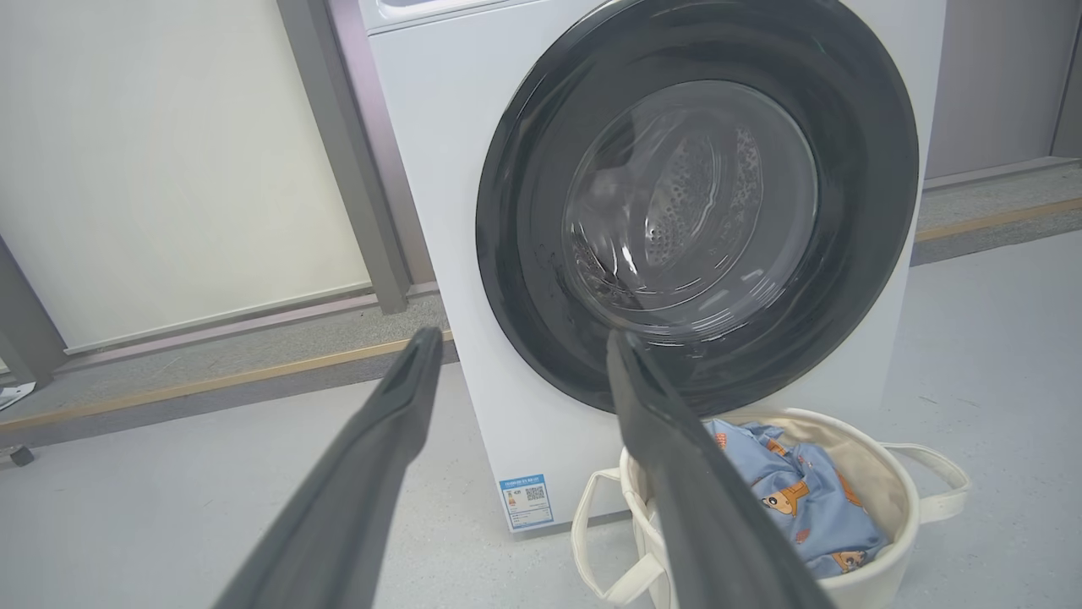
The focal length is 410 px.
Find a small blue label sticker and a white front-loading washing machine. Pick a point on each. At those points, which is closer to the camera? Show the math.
Small blue label sticker: at (524, 491), depth ≈ 60.7 cm
White front-loading washing machine: at (663, 149), depth ≈ 46.1 cm
Compare the depths: 46.1 < 60.7
Closer to the camera: white front-loading washing machine
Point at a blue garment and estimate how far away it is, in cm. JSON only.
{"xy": [806, 493], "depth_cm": 42.6}
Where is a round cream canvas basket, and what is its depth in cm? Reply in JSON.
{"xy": [937, 508], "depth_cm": 42.0}
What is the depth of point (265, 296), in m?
1.30
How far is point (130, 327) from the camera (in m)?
1.29
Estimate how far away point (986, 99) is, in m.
1.35
